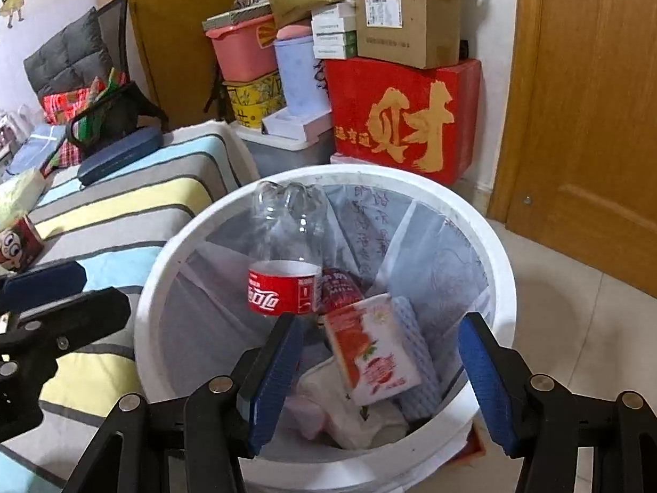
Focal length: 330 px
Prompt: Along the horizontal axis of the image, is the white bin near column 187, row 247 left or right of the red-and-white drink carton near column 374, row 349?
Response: left

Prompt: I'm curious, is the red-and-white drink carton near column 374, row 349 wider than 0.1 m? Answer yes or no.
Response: no

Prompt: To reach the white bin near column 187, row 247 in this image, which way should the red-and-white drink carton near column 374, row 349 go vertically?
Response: up

